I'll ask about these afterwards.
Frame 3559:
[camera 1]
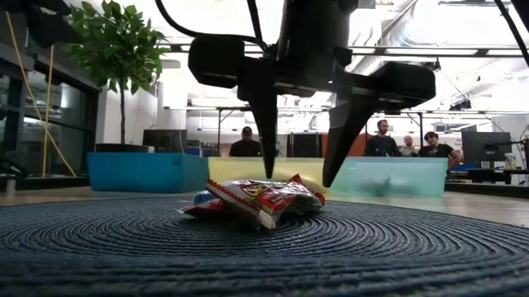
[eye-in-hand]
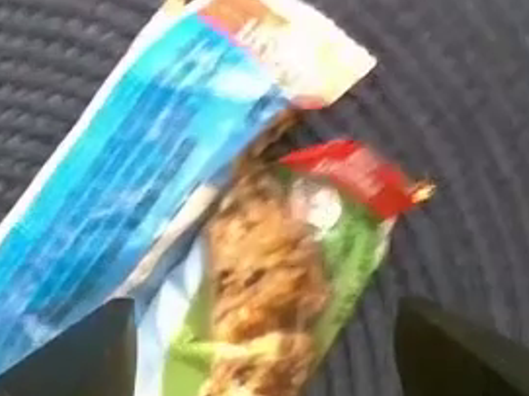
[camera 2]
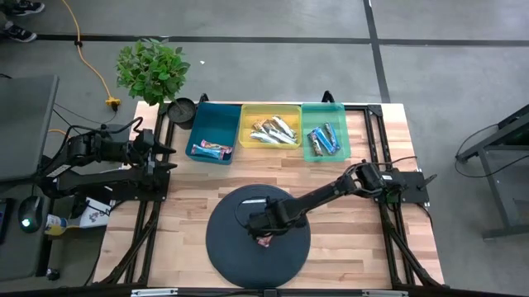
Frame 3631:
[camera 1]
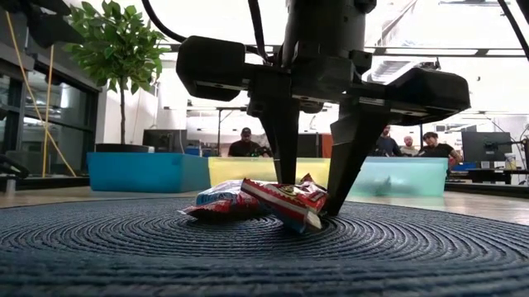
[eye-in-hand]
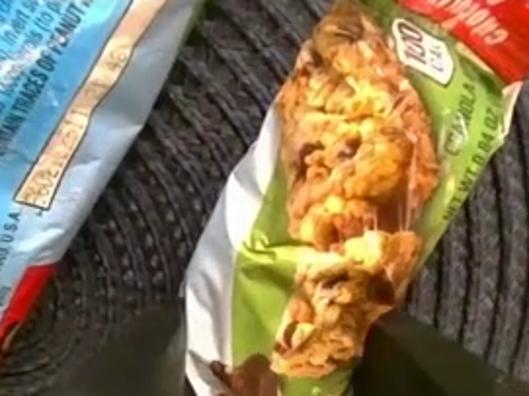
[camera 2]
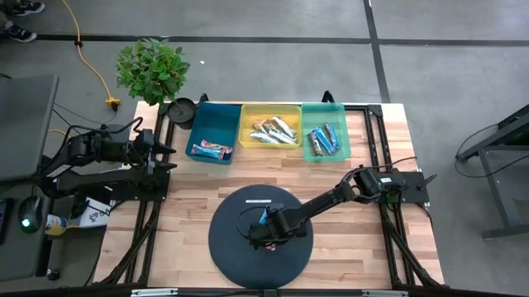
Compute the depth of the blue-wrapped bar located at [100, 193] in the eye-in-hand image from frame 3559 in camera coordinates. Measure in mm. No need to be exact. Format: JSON {"value_mm": 109}
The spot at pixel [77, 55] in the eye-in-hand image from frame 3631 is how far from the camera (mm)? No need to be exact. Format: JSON {"value_mm": 84}
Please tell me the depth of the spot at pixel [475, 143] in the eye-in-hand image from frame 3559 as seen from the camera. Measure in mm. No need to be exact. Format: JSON {"value_mm": 131}
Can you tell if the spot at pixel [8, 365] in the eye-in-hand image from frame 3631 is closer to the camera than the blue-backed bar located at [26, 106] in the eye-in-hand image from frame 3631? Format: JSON {"value": false}
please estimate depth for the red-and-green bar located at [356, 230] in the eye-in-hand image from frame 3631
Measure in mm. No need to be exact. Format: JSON {"value_mm": 90}
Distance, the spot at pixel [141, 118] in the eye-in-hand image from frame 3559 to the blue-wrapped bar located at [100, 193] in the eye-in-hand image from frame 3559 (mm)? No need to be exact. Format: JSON {"value_mm": 15}
